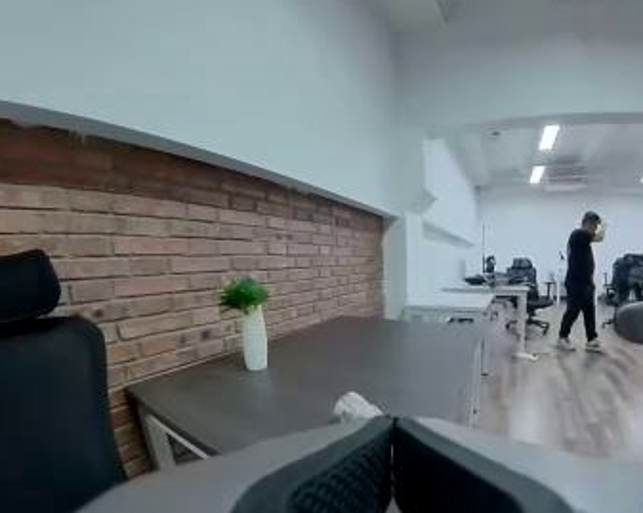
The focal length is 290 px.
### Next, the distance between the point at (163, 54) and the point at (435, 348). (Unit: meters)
about 1.29 m

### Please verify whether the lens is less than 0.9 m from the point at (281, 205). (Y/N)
N

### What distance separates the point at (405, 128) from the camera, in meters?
about 2.18 m

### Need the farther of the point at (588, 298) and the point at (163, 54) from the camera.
the point at (588, 298)

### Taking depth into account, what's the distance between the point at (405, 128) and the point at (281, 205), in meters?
about 1.44 m

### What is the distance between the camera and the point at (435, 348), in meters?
about 0.95 m

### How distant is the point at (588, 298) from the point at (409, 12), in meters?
about 3.59 m

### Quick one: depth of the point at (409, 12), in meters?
about 2.00 m

